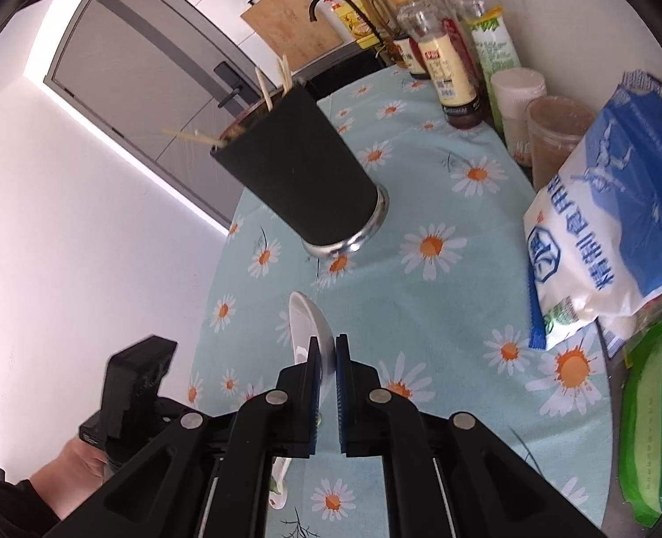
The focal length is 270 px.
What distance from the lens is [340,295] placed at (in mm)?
267

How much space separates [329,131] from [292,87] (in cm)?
5.4

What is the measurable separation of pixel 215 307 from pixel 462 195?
0.368 metres

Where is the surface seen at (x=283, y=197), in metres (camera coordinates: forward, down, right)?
(0.241, -0.066, -0.043)

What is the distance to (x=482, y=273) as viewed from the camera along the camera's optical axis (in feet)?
0.639

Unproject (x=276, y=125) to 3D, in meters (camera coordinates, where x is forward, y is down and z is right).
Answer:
(0.189, -0.113, -0.042)

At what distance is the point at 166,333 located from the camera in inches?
50.90

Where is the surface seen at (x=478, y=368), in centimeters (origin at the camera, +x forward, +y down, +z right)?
(16.2, 6.9, 10.4)

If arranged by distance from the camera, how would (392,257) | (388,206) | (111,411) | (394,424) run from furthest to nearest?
(388,206) → (392,257) → (111,411) → (394,424)

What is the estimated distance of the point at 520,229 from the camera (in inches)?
7.43

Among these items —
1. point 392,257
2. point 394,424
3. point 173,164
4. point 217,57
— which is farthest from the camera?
point 173,164

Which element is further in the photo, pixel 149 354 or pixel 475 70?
pixel 475 70

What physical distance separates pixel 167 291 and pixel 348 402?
1598 millimetres

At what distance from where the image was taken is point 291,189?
233 millimetres

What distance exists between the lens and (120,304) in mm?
1088

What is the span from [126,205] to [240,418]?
166.8cm

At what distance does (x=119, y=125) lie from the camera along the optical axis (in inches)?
40.42

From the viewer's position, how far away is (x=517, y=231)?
19.0 centimetres

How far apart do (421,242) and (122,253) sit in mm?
1519

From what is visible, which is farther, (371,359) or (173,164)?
(173,164)

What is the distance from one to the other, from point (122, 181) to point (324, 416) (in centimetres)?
169.7

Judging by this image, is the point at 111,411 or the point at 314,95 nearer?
the point at 111,411

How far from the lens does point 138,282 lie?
3.973ft
